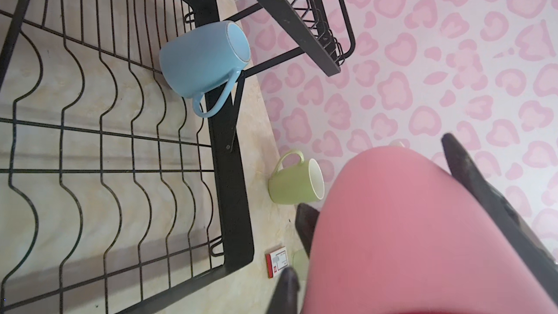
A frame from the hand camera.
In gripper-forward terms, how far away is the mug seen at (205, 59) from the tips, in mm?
About 311 mm, forward only.
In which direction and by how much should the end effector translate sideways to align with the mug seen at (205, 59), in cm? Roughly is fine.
That's 13 cm to the left.
